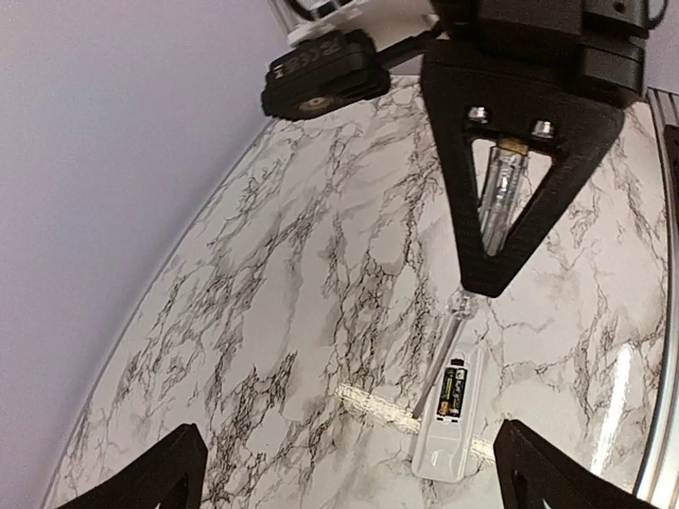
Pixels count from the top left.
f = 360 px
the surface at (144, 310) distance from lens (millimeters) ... 528
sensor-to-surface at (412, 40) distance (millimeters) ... 116
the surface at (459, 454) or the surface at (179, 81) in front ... surface at (459, 454)
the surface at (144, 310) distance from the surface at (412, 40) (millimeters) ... 571
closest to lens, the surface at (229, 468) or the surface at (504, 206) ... surface at (504, 206)
